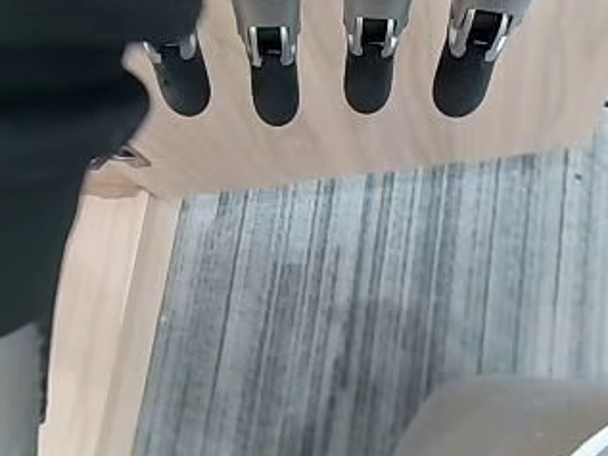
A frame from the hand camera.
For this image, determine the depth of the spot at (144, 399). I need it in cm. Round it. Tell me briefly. Close to 62 cm.
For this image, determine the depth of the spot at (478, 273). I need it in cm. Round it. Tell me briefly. Close to 60 cm.
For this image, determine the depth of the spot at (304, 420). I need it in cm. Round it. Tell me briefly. Close to 59 cm.
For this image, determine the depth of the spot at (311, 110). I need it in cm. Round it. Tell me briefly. Close to 47 cm.
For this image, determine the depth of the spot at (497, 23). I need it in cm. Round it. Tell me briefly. Close to 15 cm.
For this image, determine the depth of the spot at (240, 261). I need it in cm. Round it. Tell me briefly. Close to 64 cm.
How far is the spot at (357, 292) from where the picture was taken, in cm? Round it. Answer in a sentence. It's about 61 cm away.
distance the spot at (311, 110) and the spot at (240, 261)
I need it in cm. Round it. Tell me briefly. roughly 22 cm
